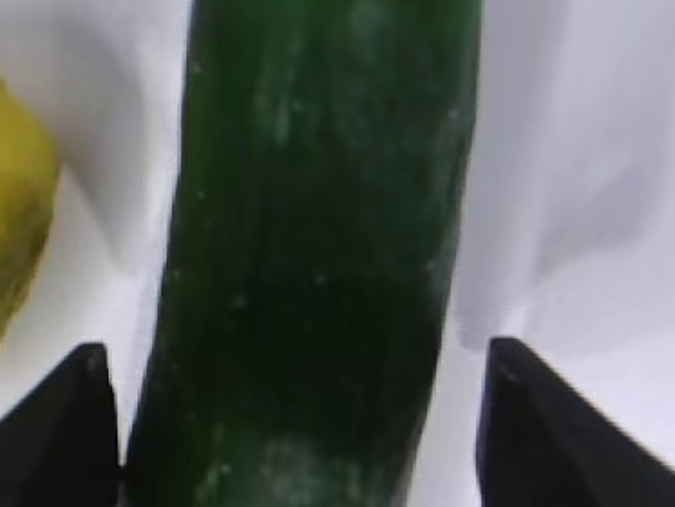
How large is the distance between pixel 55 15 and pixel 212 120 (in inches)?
2.21

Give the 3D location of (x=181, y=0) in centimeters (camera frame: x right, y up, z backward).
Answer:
(-2.4, 3.8, -13.3)

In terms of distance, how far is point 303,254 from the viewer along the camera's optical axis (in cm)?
9.8

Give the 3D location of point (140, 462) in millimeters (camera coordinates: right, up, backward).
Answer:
(-25, -26, -112)

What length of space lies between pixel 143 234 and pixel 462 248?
0.052 m

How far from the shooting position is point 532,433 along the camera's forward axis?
0.317ft

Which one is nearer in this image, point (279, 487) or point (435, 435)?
point (279, 487)

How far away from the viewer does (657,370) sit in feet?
0.452

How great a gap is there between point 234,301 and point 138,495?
0.098ft

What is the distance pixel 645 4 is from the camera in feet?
0.400

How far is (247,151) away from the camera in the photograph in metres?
0.097

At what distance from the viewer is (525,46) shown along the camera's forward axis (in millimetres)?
126

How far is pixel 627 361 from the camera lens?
13.8 cm

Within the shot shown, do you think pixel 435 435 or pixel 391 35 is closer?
pixel 391 35

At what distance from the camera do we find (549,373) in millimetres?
108

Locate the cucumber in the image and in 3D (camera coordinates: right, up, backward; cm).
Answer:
[323, 268], at (-0.2, -0.2, -9.9)
